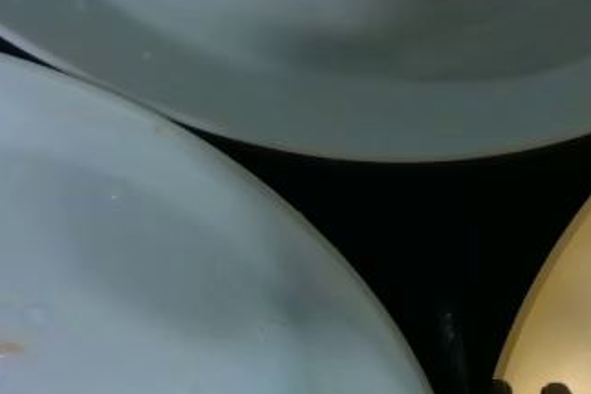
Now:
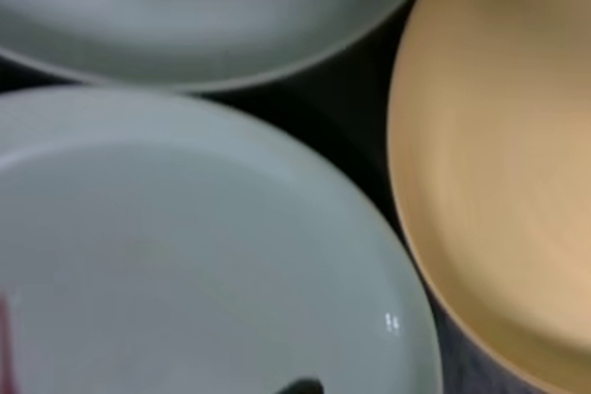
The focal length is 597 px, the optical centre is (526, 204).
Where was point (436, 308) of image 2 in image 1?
out of view
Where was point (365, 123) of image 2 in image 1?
[456, 312]
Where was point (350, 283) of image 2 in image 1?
out of view
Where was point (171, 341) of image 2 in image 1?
out of view
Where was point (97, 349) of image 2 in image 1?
out of view
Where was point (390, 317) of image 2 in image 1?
out of view
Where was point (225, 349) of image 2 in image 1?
out of view
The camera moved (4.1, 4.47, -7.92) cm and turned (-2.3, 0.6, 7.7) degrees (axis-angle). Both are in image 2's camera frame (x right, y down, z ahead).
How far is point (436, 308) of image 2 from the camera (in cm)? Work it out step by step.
Same point in image 1: out of view, so can't triangulate
Estimated depth ≈ 20.7 cm
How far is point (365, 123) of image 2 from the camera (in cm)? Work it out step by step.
Same point in image 1: (456, 312)
Lens distortion: small
Without the rotation = (456, 312) rotated by (2.3, -0.6, -7.7) degrees = (464, 296)
Parallax in y = 296 − 123 = 173 px
Pixels from centre = 296 − 204 = 92 px
Depth = (focal length × move down − pixels from centre × move ahead) / parallax = (597 × 4.47 − 92 × (-7.92)) / 173 = (2668.59 − (-728.64)) / 173 = 3397.23 / 173 = 19.6 cm
